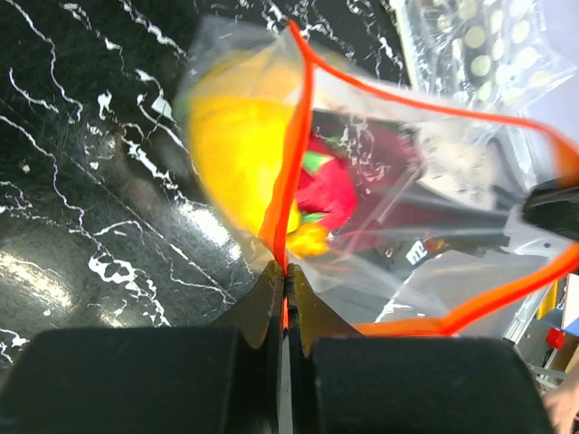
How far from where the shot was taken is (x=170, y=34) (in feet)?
1.042

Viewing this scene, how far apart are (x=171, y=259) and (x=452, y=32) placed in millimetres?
484

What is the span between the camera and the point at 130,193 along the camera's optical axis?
0.326 meters

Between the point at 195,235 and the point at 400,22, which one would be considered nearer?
the point at 195,235

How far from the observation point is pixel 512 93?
0.558 meters

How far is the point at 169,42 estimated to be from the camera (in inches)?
12.54

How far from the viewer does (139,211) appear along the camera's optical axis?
1.093 ft

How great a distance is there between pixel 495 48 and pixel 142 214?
53.6cm

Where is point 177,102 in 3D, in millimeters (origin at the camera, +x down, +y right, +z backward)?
(-111, -107, -332)

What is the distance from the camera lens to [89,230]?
0.313m

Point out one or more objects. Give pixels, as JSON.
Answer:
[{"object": "clear bubbled sheet", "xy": [479, 46]}]

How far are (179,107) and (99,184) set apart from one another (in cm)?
10.2

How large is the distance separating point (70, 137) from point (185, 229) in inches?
5.06

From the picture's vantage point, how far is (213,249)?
1.245ft

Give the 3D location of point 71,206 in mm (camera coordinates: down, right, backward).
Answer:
(-12, -190, -302)

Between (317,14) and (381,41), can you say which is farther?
(381,41)

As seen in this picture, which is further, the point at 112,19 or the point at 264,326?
the point at 112,19

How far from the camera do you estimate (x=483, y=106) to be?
0.554 metres
